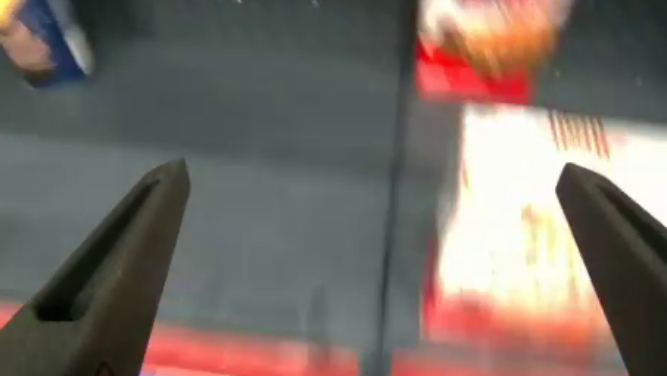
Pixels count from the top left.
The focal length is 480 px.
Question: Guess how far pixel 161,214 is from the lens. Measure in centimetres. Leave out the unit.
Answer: 10.5

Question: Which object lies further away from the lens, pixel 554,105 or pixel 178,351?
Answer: pixel 554,105

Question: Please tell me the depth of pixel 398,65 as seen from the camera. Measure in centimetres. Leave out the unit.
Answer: 45.6

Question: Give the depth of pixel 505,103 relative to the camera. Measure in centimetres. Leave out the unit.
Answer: 43.6

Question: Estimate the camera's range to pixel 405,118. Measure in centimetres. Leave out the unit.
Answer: 41.4

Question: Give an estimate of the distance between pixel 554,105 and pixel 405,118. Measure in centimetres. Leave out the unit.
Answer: 13.6

